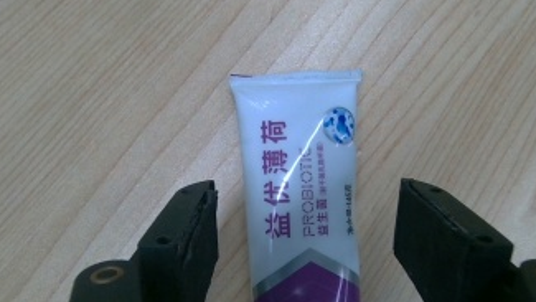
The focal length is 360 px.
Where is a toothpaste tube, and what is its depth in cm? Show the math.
Location: (304, 236)
Opposite edges: (248, 228), (351, 227)
Size in pixels = √((351 - 248)² + (228 - 227)²) = 103 px
Actual size ≈ 3.3 cm
Distance from the camera = focal length × actual size / size in pixels = 360 × 3.3 / 103 = 11.5 cm
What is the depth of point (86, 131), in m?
0.132
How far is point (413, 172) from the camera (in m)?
0.131
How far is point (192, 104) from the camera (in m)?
0.132
